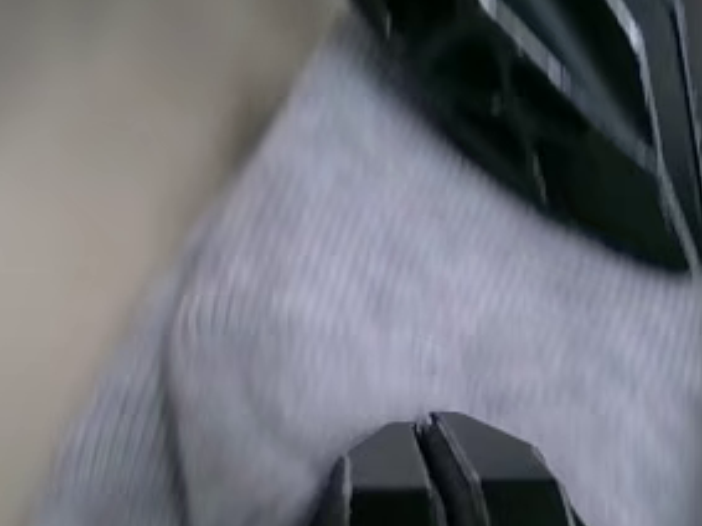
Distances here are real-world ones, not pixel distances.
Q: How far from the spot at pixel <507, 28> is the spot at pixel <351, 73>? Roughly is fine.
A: 1 in
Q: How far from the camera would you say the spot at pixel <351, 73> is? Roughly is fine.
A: That's 5 in.
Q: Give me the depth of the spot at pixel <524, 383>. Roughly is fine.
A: Looks like 4 in.
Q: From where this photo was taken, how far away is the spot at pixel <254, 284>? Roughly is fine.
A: Approximately 4 in.
